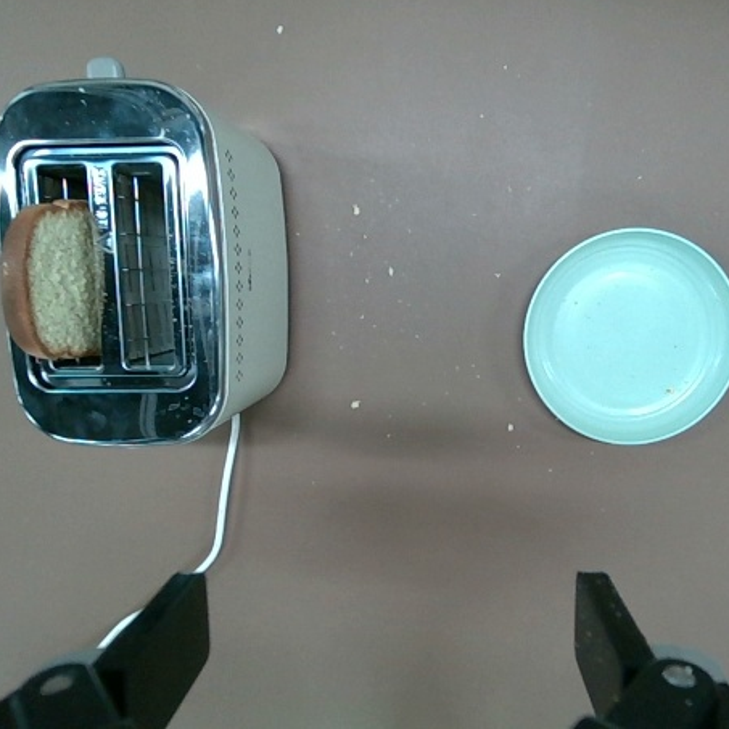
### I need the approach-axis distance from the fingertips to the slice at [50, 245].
23.8 centimetres

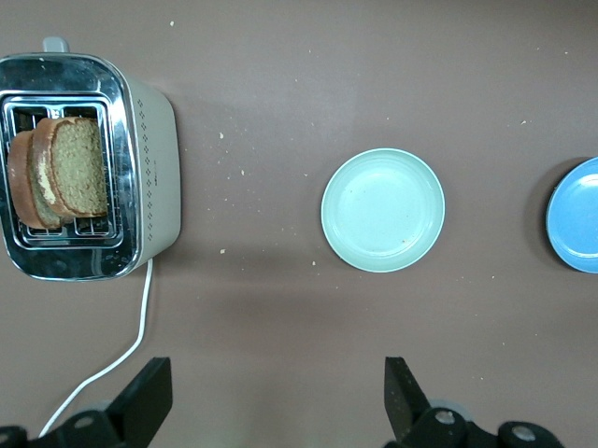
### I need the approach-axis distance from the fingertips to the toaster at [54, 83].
22.5 centimetres

